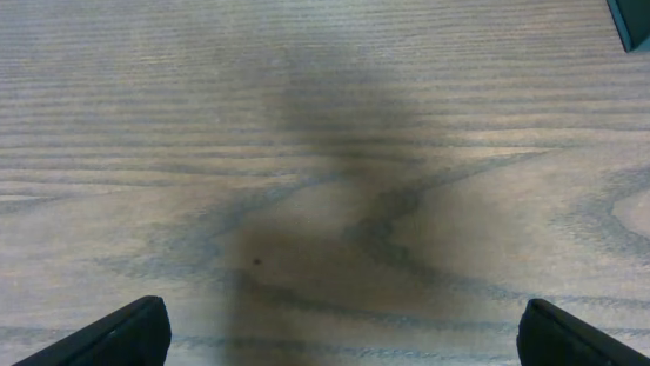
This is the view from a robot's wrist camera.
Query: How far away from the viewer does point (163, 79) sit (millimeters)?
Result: That's 222 millimeters.
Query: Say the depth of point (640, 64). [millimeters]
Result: That's 205 millimeters.
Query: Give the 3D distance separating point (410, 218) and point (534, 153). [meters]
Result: Just about 0.074 meters.
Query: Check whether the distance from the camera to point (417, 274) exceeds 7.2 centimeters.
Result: Yes.
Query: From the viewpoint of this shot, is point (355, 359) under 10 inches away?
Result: Yes.
